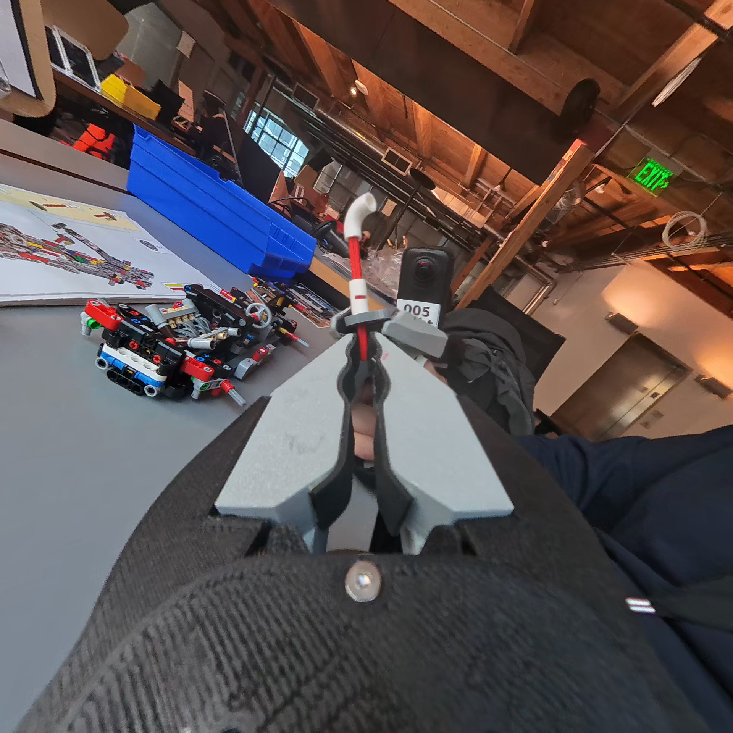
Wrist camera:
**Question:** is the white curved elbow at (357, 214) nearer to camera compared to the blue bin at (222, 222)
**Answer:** Yes.

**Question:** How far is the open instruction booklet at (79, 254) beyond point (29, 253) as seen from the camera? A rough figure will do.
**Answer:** About 42 millimeters.

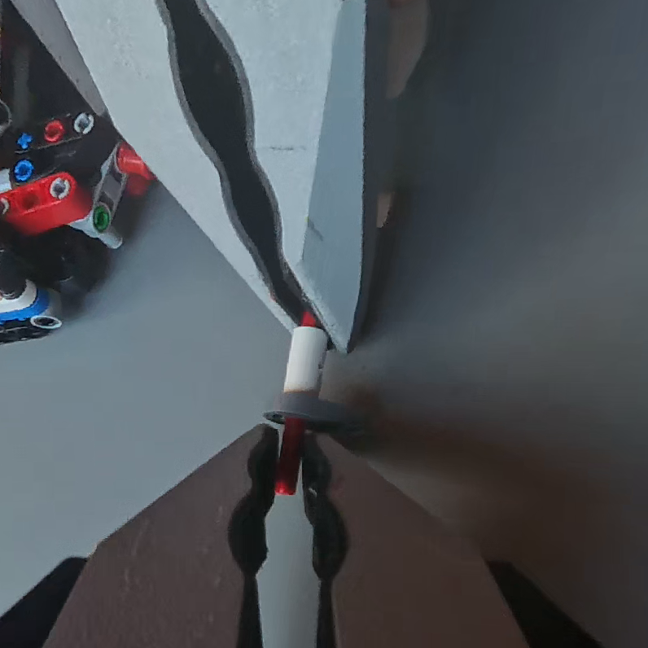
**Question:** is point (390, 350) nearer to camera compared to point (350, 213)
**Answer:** No.

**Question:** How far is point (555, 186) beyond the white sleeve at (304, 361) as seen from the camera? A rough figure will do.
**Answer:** About 22 millimeters.

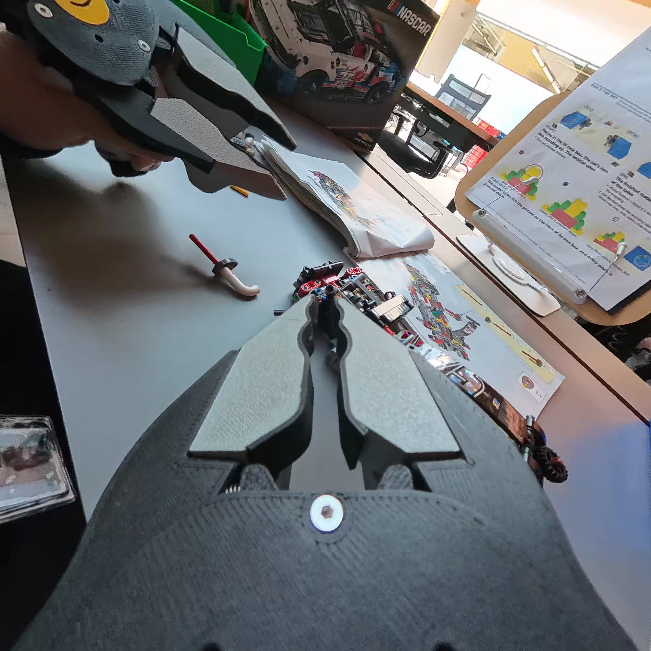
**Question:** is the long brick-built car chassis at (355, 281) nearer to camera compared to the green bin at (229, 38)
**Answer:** Yes.

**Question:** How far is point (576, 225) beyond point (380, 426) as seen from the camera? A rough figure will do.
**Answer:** About 351 millimeters.

